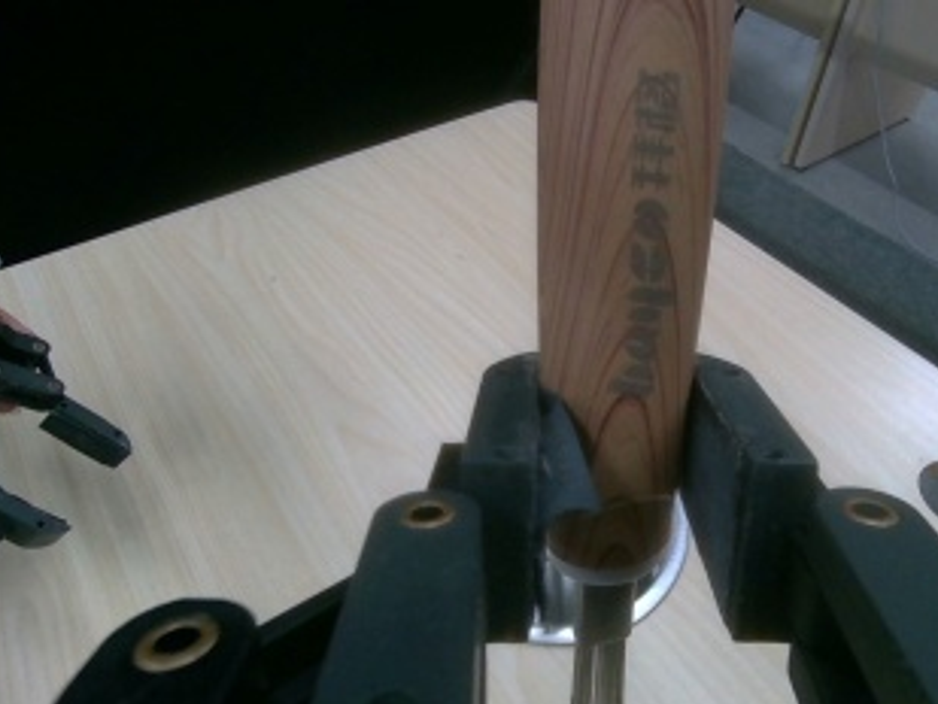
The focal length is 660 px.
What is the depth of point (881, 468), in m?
0.40
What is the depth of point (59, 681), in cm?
30.6
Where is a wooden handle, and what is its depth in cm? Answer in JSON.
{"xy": [635, 53], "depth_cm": 7.5}
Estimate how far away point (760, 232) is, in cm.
153.3
